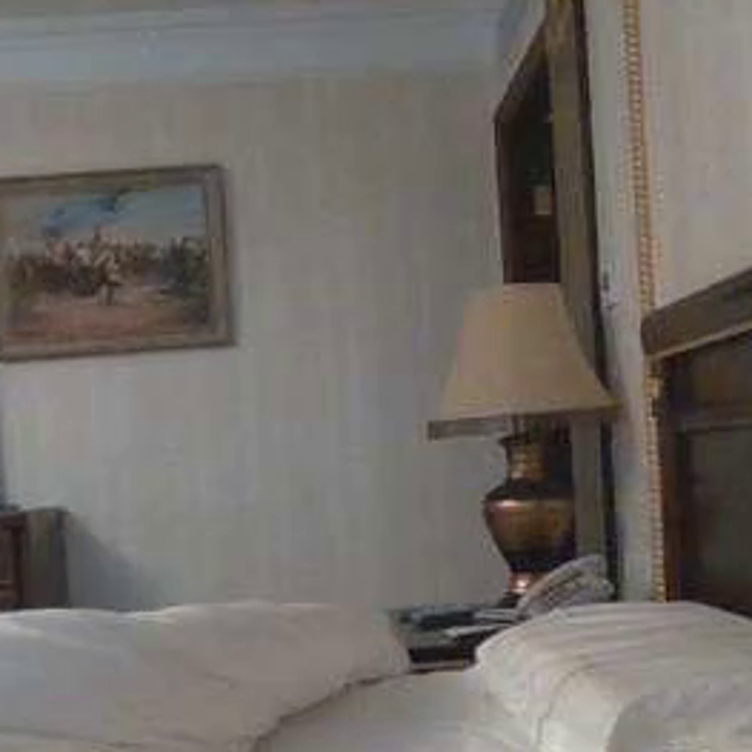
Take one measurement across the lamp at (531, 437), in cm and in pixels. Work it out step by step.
True span ~ 54.8 cm
Edges: (467, 306), (574, 525)
Apparent span = sqrt((574 - 467)**2 + (525 - 306)**2) = 244 px
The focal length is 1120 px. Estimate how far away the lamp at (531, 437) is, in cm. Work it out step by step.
Distance = focal length * true span / apparent span = 1120 * 54.8 / 244 = 251.5 cm
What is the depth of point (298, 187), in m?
3.758
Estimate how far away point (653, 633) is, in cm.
155.9
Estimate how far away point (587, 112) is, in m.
2.621
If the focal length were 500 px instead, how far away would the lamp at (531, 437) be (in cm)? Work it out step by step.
Distance = focal length * true span / apparent span = 500 * 54.8 / 244 = 112.3 cm
